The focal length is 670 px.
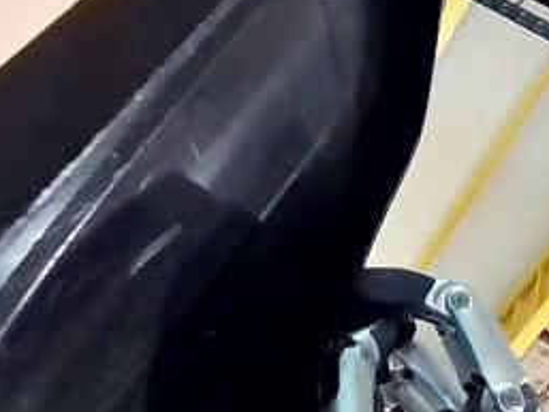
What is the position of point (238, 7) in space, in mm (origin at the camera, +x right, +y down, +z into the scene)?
(-10, -56, 183)

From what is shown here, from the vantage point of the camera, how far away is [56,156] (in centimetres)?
8.4

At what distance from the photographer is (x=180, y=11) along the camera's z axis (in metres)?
0.101

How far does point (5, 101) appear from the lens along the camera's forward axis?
0.091 metres

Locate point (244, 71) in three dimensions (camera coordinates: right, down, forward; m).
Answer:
(-0.009, -0.041, 0.201)

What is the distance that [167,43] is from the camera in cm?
9.6

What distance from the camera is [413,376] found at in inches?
8.43

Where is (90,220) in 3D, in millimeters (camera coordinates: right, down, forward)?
(-44, 3, 166)

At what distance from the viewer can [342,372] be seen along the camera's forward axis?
0.704ft

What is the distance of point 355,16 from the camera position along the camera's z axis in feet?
0.803

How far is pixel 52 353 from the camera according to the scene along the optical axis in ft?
0.556

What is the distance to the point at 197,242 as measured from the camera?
21.4cm
